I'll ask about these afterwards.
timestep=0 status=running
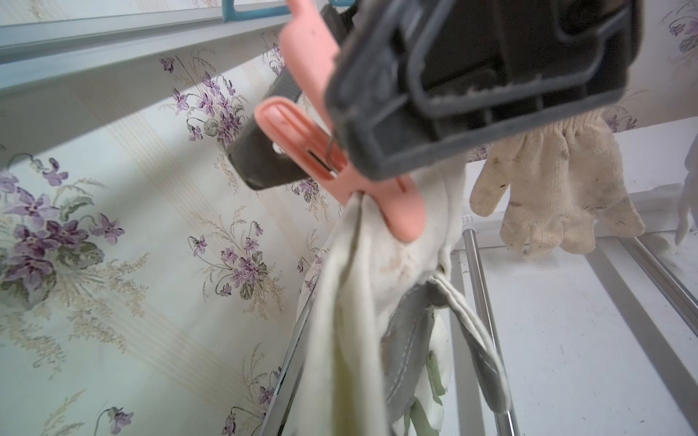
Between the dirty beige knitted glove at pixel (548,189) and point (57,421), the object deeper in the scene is the dirty beige knitted glove at pixel (548,189).
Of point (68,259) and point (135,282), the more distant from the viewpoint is point (135,282).
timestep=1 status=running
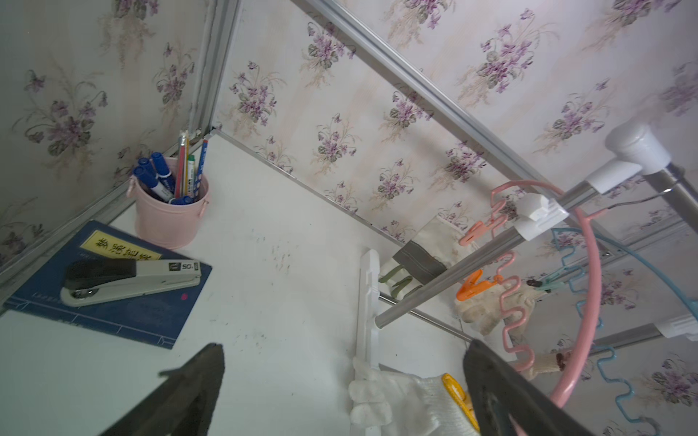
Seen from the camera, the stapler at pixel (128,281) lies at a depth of 325mm.
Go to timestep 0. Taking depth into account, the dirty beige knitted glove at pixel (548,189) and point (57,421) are 459mm apart.
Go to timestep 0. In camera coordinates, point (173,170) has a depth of 282mm.
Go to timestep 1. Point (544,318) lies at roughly 852mm from the camera.
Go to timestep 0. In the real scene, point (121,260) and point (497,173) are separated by 389mm, point to point.
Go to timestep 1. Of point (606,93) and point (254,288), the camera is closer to point (254,288).
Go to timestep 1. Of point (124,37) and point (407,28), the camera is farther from point (407,28).
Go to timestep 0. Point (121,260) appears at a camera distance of 231mm.
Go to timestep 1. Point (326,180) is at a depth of 748mm.
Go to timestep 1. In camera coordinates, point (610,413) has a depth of 634mm.
